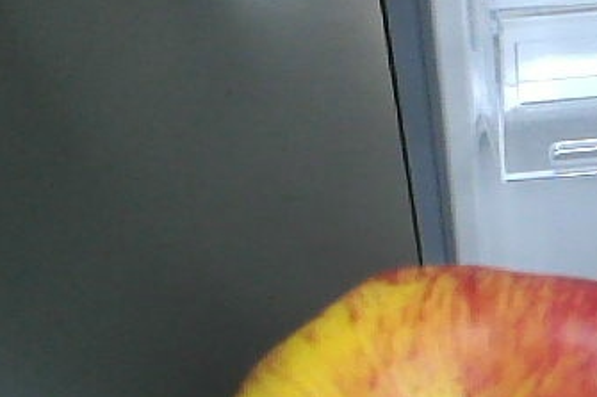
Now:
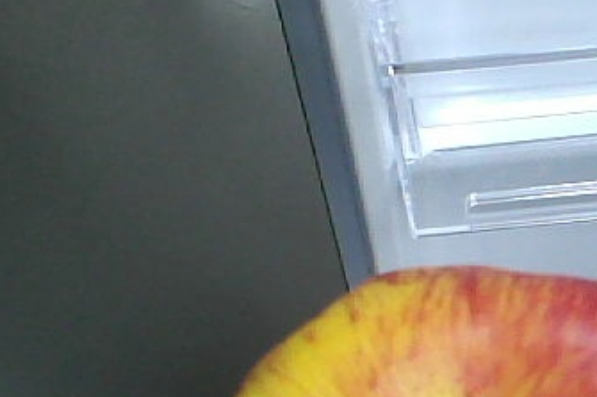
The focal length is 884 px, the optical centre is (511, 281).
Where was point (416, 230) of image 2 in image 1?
[505, 175]
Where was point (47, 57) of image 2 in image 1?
[76, 46]
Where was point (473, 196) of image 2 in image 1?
[557, 145]
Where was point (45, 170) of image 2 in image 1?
[76, 155]
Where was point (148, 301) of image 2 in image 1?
[179, 284]
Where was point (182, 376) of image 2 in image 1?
[213, 357]
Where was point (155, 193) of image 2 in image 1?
[185, 179]
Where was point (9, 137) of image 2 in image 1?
[40, 123]
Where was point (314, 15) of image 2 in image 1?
out of view
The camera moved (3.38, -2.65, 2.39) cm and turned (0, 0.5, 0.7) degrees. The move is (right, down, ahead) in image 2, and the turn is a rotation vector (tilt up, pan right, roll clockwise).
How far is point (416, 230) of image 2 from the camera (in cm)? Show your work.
Same point in image 1: (505, 175)
Lens distortion: small
Without the rotation = (505, 175) rotated by (0, -0.5, -0.7) degrees = (496, 175)
Parallax in x = 496 − 416 = 80 px
Pixels from centre = 496 − 511 = -15 px
Depth = (focal length × move right − pixels from centre × move ahead) ÷ parallax = (884 × 3.38 − (-15) × 2.39) ÷ 80 = (2987.92 − (-35.85)) ÷ 80 = 3023.77 ÷ 80 = 37.8 cm
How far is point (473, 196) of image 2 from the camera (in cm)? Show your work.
Same point in image 1: (557, 145)
Lens distortion: small
Without the rotation = (557, 145) rotated by (0, -0.5, -0.7) degrees = (548, 145)
Parallax in x = 548 − 473 = 75 px
Pixels from centre = 548 − 511 = 37 px
Depth = (focal length × move right − pixels from centre × move ahead) ÷ parallax = (884 × 3.38 − 37 × 2.39) ÷ 75 = (2987.92 − 88.43) ÷ 75 = 2899.49 ÷ 75 = 38.7 cm
